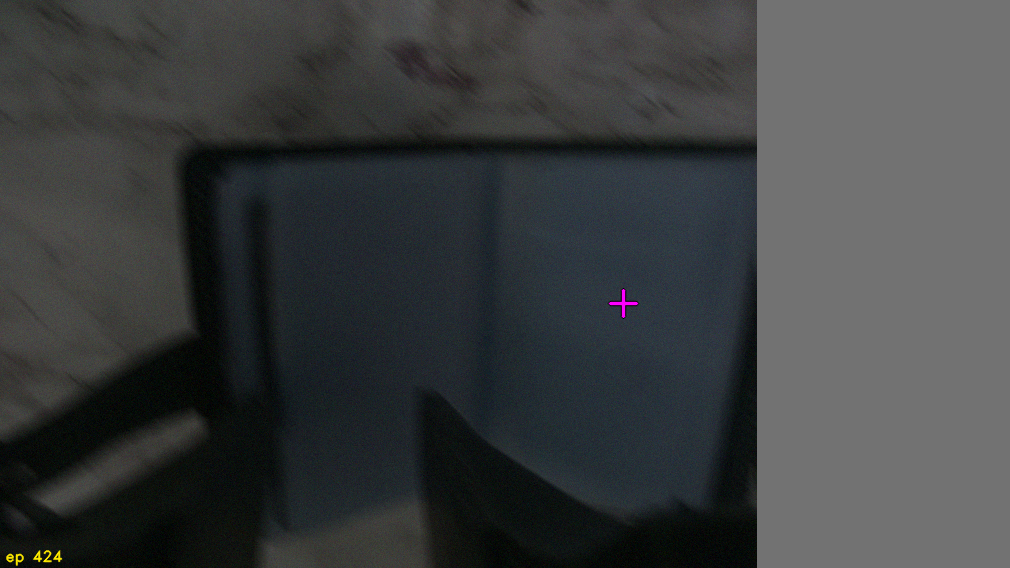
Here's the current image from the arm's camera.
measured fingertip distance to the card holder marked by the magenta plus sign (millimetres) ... 77
